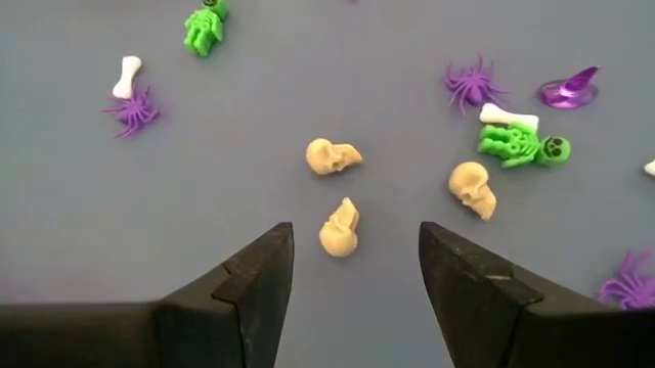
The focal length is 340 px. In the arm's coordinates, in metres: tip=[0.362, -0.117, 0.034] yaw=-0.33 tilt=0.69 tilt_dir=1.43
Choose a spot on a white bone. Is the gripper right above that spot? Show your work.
White bone: pixel (510, 116)
Going straight down, the gripper lands at: (363, 253)
Gap right in the picture ≈ 0.067 m
Gap up in the picture ≈ 0.059 m
Picture right, in the arm's axes = (cos(yaw), sin(yaw)) = (cos(-0.33), sin(-0.33)) = (0.946, -0.324)
Picture up, in the arm's axes = (-sin(yaw), cos(yaw)) = (0.324, 0.946)
Move = gap right × picture right + gap up × picture up = 0.067 × (0.946, -0.324) + 0.059 × (0.324, 0.946) = (0.082, 0.034) m
Target = tip + move = (0.362, -0.117) + (0.082, 0.034) = (0.444, -0.083) m
Length of the move = √(0.082² + 0.034²) = 0.089 m
Lined up (within 0.02 m)? 0.089 ≥ 0.02, so no
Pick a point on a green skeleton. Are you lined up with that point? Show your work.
Green skeleton: pixel (523, 146)
Going straight down, the gripper lands at: (363, 253)
Gap right in the picture ≈ 0.068 m
Gap up in the picture ≈ 0.042 m
Picture right, in the arm's axes = (cos(yaw), sin(yaw)) = (cos(-0.33), sin(-0.33)) = (0.946, -0.324)
Picture up, in the arm's axes = (-sin(yaw), cos(yaw)) = (0.324, 0.946)
Move = gap right × picture right + gap up × picture up = 0.068 × (0.946, -0.324) + 0.042 × (0.324, 0.946) = (0.078, 0.018) m
Target = tip + move = (0.362, -0.117) + (0.078, 0.018) = (0.440, -0.099) m
Length of the move = √(0.078² + 0.018²) = 0.080 m
Lined up (within 0.02 m)? 0.080 ≥ 0.02, so no
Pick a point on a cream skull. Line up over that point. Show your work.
Cream skull: pixel (338, 229)
Going straight down, the gripper lands at: (363, 253)
Gap right in the picture ≈ -0.011 m
Gap up in the picture ≈ 0.009 m
Picture right, in the arm's axes = (cos(yaw), sin(yaw)) = (cos(-0.33), sin(-0.33)) = (0.946, -0.324)
Picture up, in the arm's axes = (-sin(yaw), cos(yaw)) = (0.324, 0.946)
Move = gap right × picture right + gap up × picture up = -0.011 × (0.946, -0.324) + 0.009 × (0.324, 0.946) = (-0.007, 0.012) m
Target = tip + move = (0.362, -0.117) + (-0.007, 0.012) = (0.355, -0.105) m
Length of the move = √((-0.007)² + 0.012²) = 0.014 m
Lined up to begin with (within 0.02 m)? 0.014 < 0.02, so yes
